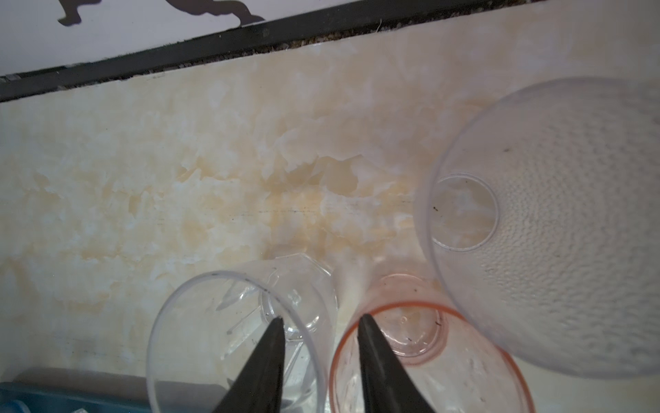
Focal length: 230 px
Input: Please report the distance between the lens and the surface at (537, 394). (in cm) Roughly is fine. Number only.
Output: 14
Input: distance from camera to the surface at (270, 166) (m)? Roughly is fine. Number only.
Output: 0.19
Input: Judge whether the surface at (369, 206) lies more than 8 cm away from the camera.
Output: Yep.
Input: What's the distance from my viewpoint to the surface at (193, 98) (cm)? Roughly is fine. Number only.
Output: 21
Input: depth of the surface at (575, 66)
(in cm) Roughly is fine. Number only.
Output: 15
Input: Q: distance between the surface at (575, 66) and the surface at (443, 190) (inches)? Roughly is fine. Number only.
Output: 4
